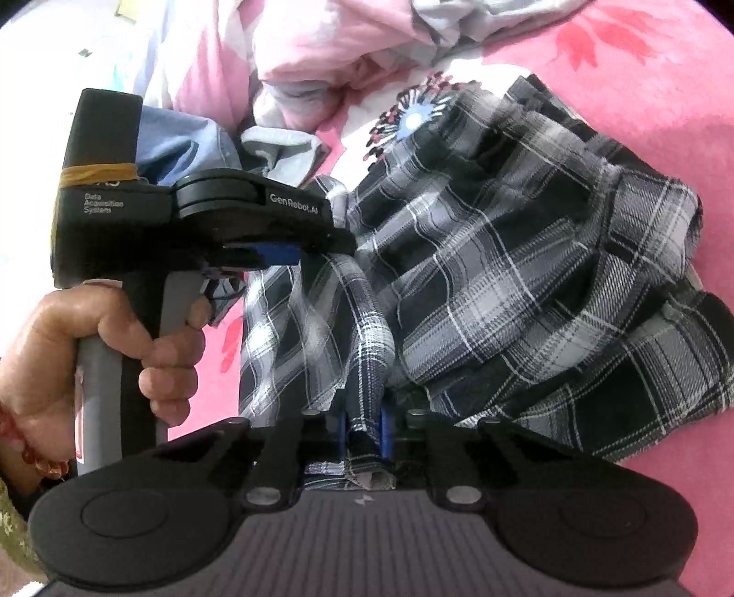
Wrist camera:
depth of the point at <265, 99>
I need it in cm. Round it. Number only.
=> 39
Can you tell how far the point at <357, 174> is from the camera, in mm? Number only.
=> 303
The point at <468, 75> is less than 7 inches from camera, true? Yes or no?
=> no
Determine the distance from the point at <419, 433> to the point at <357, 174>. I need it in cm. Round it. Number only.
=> 27
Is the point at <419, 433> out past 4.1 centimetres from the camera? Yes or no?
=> yes
